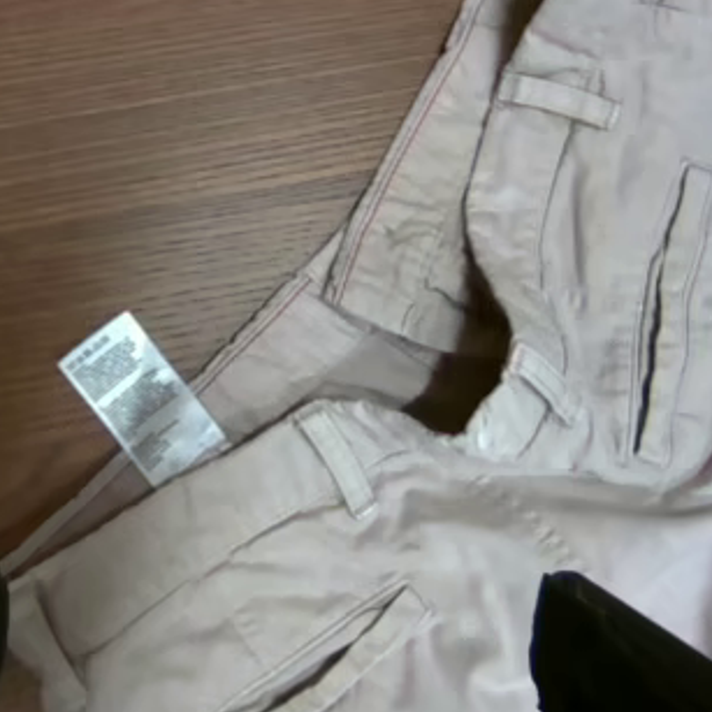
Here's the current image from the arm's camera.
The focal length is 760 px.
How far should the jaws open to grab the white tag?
Approximately 3.6 centimetres
